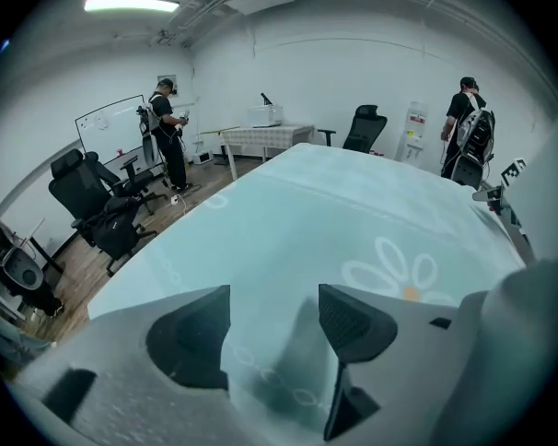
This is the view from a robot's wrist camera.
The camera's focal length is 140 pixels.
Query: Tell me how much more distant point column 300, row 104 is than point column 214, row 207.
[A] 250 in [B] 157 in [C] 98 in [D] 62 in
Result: [D] 62 in
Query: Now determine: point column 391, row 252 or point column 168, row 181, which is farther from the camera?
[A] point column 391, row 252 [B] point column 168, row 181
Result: [B] point column 168, row 181
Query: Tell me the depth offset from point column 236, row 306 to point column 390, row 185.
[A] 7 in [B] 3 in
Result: [A] 7 in
